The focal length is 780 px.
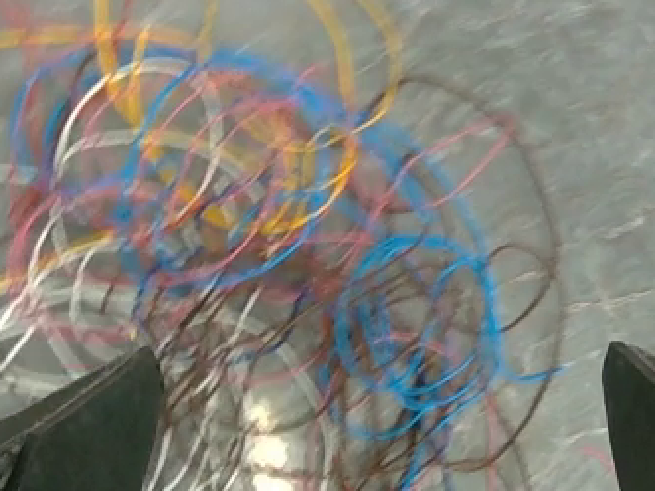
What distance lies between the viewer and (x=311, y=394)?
0.367 meters

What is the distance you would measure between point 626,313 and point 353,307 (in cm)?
17.5

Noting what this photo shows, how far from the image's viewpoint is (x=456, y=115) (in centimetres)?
43.3

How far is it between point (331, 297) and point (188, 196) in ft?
0.271

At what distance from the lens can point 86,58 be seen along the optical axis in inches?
14.48

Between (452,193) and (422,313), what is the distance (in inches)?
2.78

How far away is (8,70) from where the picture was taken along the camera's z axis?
1.169 ft

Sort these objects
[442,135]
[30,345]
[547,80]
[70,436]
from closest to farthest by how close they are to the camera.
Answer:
[70,436]
[30,345]
[442,135]
[547,80]

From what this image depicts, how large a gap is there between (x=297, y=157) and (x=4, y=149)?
5.22 inches

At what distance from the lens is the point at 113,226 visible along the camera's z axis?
35.2 centimetres

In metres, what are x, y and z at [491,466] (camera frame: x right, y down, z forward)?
(0.085, 0.114, 0.393)

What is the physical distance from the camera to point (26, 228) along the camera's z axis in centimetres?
34.1

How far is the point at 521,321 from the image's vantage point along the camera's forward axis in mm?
418

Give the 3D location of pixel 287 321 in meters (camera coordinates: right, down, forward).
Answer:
(-0.018, 0.036, 0.369)

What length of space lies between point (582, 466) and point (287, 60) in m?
0.269

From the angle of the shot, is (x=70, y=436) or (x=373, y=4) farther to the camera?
(x=373, y=4)

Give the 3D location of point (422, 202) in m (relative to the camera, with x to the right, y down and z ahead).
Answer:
(0.051, -0.022, 0.413)

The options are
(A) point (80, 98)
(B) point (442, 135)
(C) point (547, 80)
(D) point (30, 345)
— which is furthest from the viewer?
(C) point (547, 80)

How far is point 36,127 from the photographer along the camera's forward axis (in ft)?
1.159

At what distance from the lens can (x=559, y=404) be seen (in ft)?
1.360

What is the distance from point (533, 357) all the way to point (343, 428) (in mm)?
118

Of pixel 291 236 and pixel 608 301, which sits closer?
pixel 291 236

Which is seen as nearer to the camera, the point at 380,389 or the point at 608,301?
the point at 380,389
